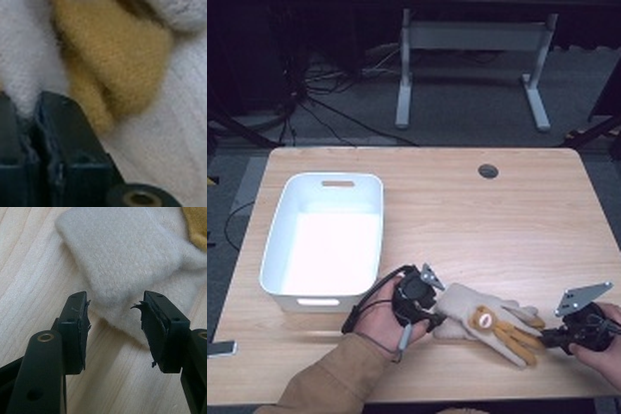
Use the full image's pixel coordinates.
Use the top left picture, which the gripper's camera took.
- What distance is the point at (92, 57) from the camera at, in mm?
= 105
- What's the z-distance of the point at (191, 9) from the camera, in mm?
= 129
- For the point at (98, 23) and the point at (57, 67), which is farther from the camera?
= point at (98, 23)
- So how far away from us is the point at (71, 42) in this picture, in mm?
= 102
- Range to the glove at (3, 13), in mm?
= 107
- Work out how far the point at (71, 42) is from the glove at (3, 13). [mm]
= 19
- Please verify whether the lens is less than 34 millimeters from the point at (92, 158). Answer yes or no.
= no
- From this vantage point, how far off is the point at (170, 172), in mm?
= 126
